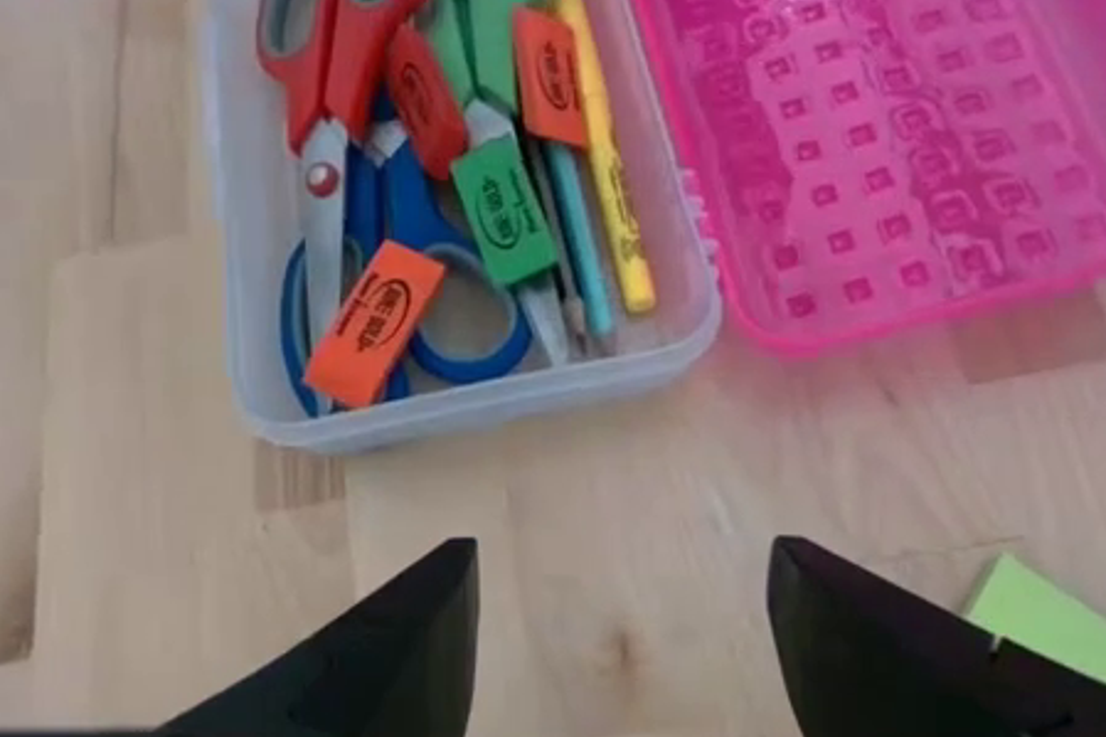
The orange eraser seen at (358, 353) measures 2.1 centimeters across.
